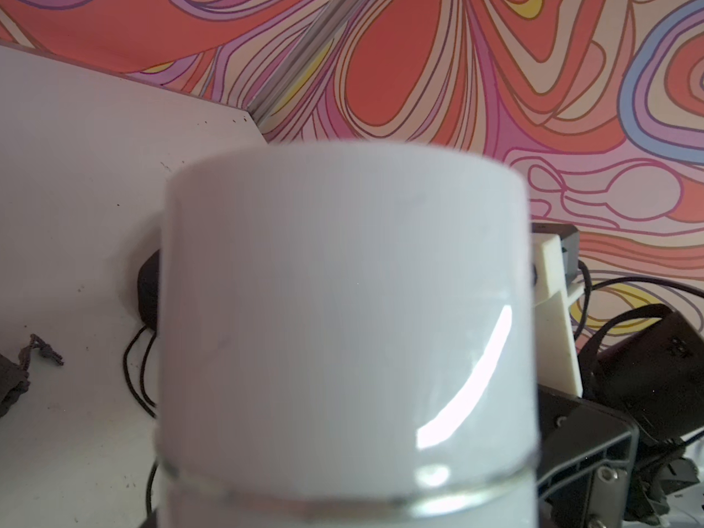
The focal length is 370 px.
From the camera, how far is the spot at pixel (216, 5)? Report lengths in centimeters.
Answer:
About 59.4 centimeters.
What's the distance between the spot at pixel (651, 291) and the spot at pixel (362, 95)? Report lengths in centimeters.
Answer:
61.1 centimeters or so.
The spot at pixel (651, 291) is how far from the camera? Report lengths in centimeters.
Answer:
Close to 61.2 centimeters.
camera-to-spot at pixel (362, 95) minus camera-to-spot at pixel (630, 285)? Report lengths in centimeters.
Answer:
The spot at pixel (362, 95) is 15.0 centimeters farther back.
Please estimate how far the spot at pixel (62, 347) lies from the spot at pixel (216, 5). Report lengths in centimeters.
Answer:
Approximately 53.8 centimeters.
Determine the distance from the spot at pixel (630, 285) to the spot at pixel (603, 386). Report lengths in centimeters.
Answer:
Approximately 48.2 centimeters.
